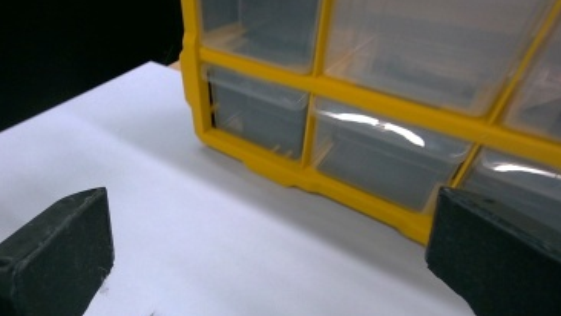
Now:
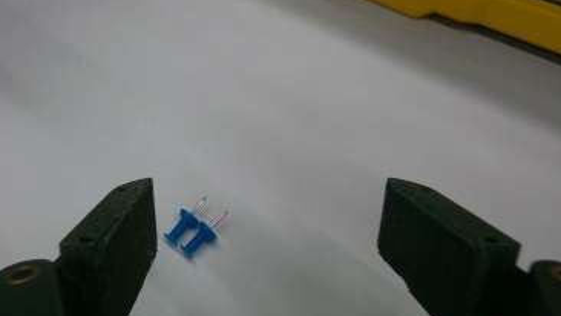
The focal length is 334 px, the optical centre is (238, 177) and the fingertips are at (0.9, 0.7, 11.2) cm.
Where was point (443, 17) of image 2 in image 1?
[299, 187]
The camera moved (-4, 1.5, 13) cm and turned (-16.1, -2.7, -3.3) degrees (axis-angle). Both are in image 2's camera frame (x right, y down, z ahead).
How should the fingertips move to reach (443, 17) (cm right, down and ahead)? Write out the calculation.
Match in image 1: (299, 187)
Lens distortion: small
Corrected for the turn = (299, 187) rotated by (16.1, 2.7, 3.3) degrees = (320, 95)
Disparity in x = 320 - 443 = -123 px
Pixels from centre = 320 - 238 = 82 px
Depth = (focal length * move right - pixels from centre * move ahead) / disparity = (334 * (-4) - 82 * 13) / (-123) = (-1336 - 1066) / (-123) = -2402 / (-123) = 19.5 cm
Right of the camera ~ 12.1 cm
Down from the camera ~ -9.5 cm
From the fingertips = (right, down, depth) - fingertips = (12.1, -9.5, 19.5) - (0.9, 0.7, 11.2) = (11.2, -10.2, 8.3) cm
Between the fingers? no
